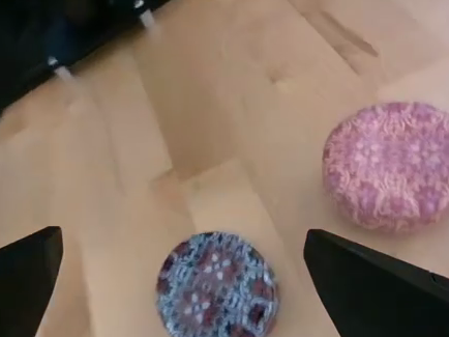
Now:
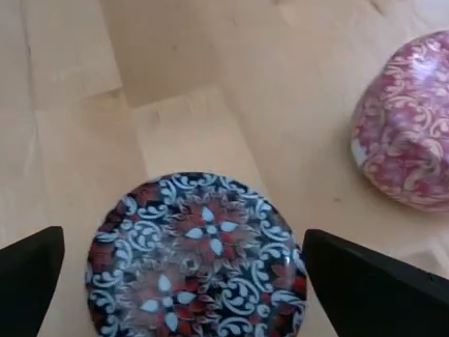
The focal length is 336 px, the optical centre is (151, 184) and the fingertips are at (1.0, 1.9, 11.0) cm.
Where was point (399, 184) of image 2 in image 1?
[352, 218]
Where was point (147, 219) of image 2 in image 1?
[183, 264]
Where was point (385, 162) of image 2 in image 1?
[338, 204]
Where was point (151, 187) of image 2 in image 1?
[185, 244]
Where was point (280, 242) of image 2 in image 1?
[256, 269]
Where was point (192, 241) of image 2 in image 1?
[207, 274]
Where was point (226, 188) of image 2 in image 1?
[225, 240]
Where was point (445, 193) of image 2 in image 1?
[377, 222]
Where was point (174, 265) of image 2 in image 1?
[198, 288]
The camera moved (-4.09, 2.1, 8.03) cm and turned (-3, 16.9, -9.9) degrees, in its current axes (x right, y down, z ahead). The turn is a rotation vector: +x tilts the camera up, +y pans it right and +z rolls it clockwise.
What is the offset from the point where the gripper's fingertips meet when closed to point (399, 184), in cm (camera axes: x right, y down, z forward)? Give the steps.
Match in image 1: (352, 218)
Lens distortion: small
Without the rotation = (352, 218) rotated by (3, -16.9, 9.9) degrees = (228, 219)
Shift in x = 228 - 399 = -171 px
Pixels from centre = 228 - 151 = 77 px
Depth = (focal length · move right - pixels from centre · move ahead) / shift = (336 · (-4.09) - 77 · 8.03) / (-171) = (-1374.24 - 618.31) / (-171) = -1992.55 / (-171) = 11.7 cm
Right of the camera = (x - centre x) · depth / focal length = (399 - 151) · 11.7 / 336 = 8.6 cm
Down from the camera = (y - centre y) · depth / focal length = (184 - 184) · 11.7 / 336 = 0.0 cm
Offset = (right, down, depth) - fingertips = (8.6, 0.0, 11.7) - (1.0, 1.9, 11.0) = (7.6, -1.9, 0.7) cm
Between the fingers? no
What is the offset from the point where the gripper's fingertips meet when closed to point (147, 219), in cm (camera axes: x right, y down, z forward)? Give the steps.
Match in image 1: (183, 264)
Lens distortion: small
Without the rotation = (183, 264) rotated by (3, -16.9, 9.9) degrees = (71, 243)
Shift in x = 71 - 147 = -76 px
Pixels from centre = 71 - 151 = -80 px
Depth = (focal length · move right - pixels from centre · move ahead) / shift = (336 · (-4.09) - (-80) · 8.03) / (-76) = (-1374.24 - (-642.4)) / (-76) = -731.84 / (-76) = 9.6 cm
Right of the camera = (x - centre x) · depth / focal length = (147 - 151) · 9.6 / 336 = -0.1 cm
Down from the camera = (y - centre y) · depth / focal length = (219 - 184) · 9.6 / 336 = 1.0 cm
Offset = (right, down, depth) - fingertips = (-0.1, 1.0, 9.6) - (1.0, 1.9, 11.0) = (-1.1, -0.9, -1.4) cm
Between the fingers? maybe
